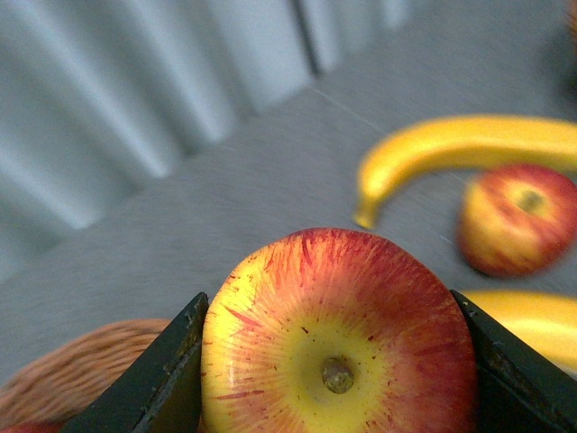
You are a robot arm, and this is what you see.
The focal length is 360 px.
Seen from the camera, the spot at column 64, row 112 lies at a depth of 14.9 inches.
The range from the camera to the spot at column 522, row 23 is 15.0 inches.
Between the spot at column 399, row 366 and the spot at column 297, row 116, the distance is 14.2 inches.
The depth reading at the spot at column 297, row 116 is 15.9 inches.
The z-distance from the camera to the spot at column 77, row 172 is 16.2 inches.
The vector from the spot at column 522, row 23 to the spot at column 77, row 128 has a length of 19.5 inches.
